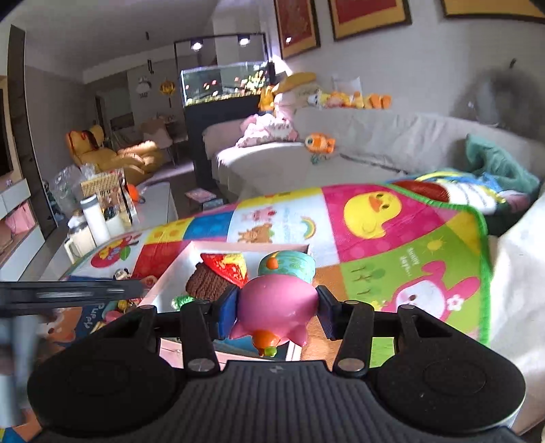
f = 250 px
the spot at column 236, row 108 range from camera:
2.12 meters
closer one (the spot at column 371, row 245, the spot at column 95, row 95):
The spot at column 371, row 245
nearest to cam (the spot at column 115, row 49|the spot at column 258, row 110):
The spot at column 258, row 110
